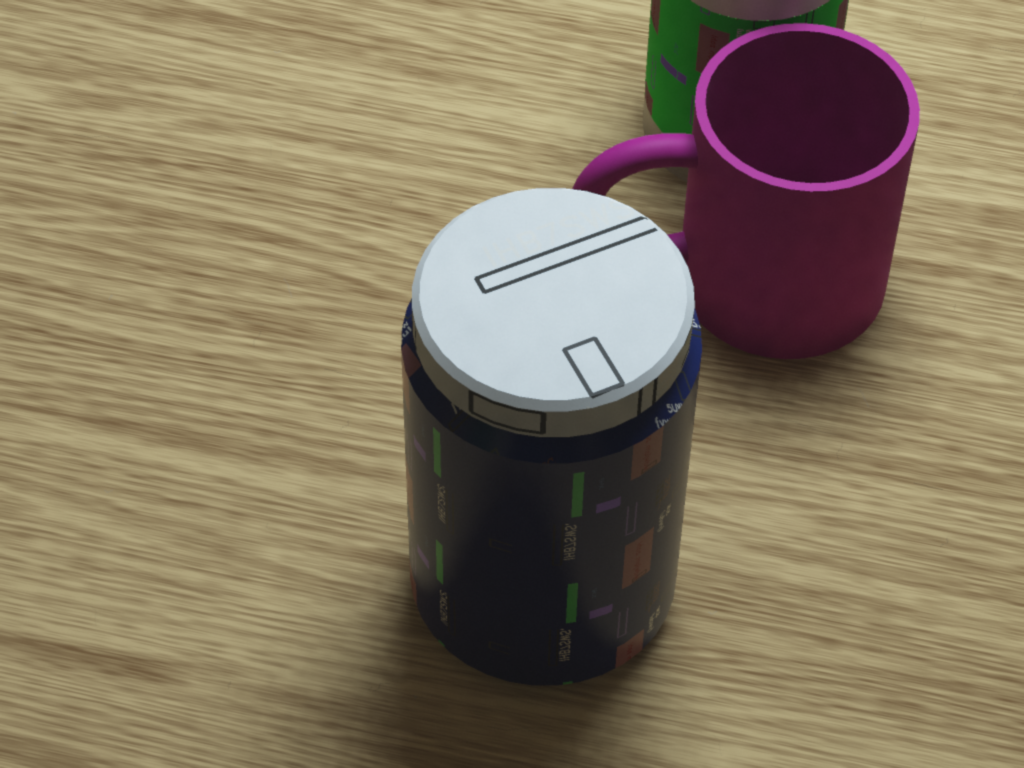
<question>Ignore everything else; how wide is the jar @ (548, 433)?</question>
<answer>approx. 74 millimeters</answer>
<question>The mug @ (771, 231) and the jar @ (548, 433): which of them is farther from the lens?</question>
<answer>the mug</answer>
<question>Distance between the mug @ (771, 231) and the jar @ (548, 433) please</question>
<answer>approx. 151 millimeters</answer>
